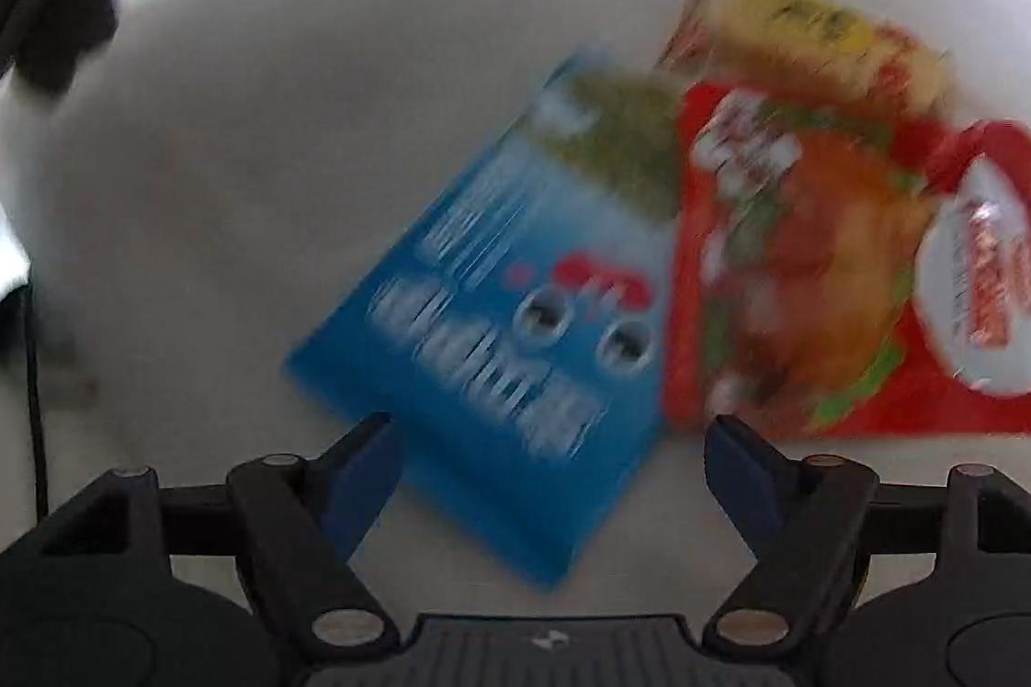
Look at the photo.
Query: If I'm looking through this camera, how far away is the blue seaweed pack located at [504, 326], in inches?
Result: 7.0 in from the camera.
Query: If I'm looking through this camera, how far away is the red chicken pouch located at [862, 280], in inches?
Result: 6.6 in from the camera.
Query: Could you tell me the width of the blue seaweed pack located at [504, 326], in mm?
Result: The blue seaweed pack located at [504, 326]: about 109 mm.
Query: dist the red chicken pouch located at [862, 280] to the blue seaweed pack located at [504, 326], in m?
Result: It's about 0.095 m.
